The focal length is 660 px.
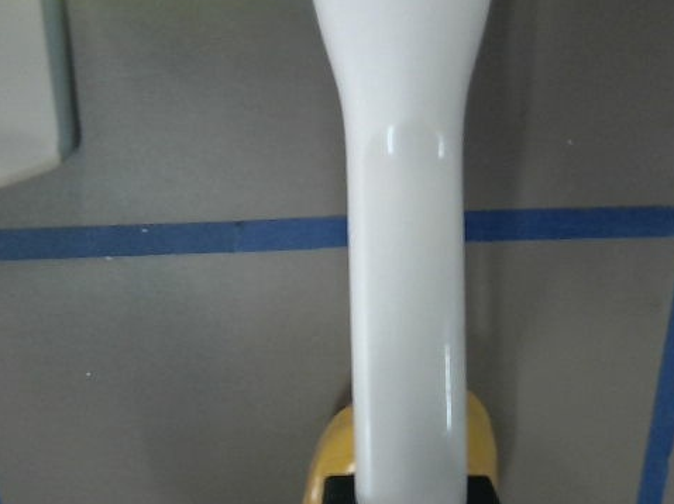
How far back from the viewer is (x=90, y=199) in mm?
194

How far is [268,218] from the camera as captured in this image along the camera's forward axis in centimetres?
19.6

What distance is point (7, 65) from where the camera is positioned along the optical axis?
6.95 inches

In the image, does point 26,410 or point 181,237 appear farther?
point 26,410

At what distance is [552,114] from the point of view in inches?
7.33

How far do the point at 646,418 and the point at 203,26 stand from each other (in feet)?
0.62

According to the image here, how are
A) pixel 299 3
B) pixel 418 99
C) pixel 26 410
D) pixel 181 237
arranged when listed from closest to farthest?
pixel 418 99
pixel 299 3
pixel 181 237
pixel 26 410

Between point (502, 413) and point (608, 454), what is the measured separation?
44 mm

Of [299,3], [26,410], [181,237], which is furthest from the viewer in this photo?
[26,410]

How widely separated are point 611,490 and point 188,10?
21.3cm

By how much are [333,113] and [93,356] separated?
109mm

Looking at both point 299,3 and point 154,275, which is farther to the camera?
point 154,275

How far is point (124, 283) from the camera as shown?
20.3 centimetres

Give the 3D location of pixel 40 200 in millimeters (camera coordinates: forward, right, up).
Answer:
(194, -86, 15)

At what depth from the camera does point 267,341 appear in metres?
0.21

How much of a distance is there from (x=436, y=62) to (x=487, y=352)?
119 millimetres

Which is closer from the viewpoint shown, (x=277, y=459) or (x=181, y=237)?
(x=181, y=237)

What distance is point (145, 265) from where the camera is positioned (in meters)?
0.20

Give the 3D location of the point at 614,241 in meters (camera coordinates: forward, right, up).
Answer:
(0.199, 0.085, 0.003)

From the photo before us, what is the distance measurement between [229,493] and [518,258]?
130 millimetres

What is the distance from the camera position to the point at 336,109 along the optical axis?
186 mm

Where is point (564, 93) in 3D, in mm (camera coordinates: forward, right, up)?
(184, 64, 45)

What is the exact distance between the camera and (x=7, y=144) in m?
0.18
